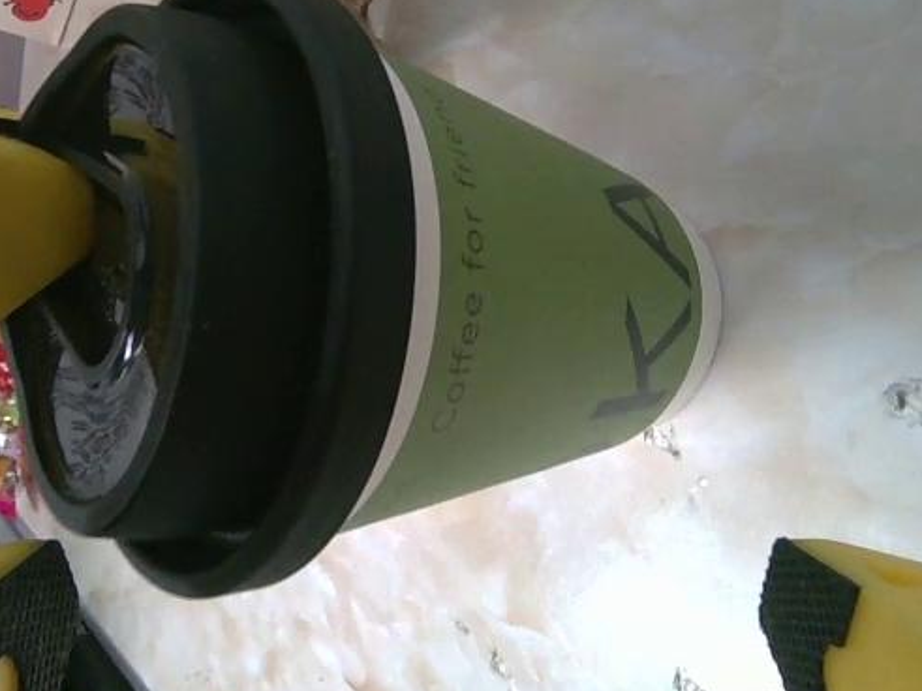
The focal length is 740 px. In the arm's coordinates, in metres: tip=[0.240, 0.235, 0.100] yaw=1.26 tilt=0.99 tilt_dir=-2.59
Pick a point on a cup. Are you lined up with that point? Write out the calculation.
Cup: at (539, 310)
Going straight down, the gripper lands at: (749, 503)
Error right in the picture: about 0.008 m, after correcting for the viewing angle (in raw pixels, the point is left of the landing spot)
Error up in the picture: about 0.034 m
Picture right, in the arm's axes = (cos(yaw), sin(yaw)) = (cos(1.26), sin(1.26)) = (0.306, 0.952)
Picture up, in the arm's axes = (-sin(yaw), cos(yaw)) = (-0.952, 0.306)
Move = error right * picture right + error up * picture up = 0.008 * (0.306, 0.952) + 0.034 * (-0.952, 0.306) = (-0.030, 0.018) m
New position = tip + move = (0.240, 0.235) + (-0.030, 0.018) = (0.210, 0.253) m
Length of the move = sqrt((-0.030)^2 + 0.018^2) = 0.035 m
Lined up (within 0.02 m)? 0.035 >= 0.02, so no
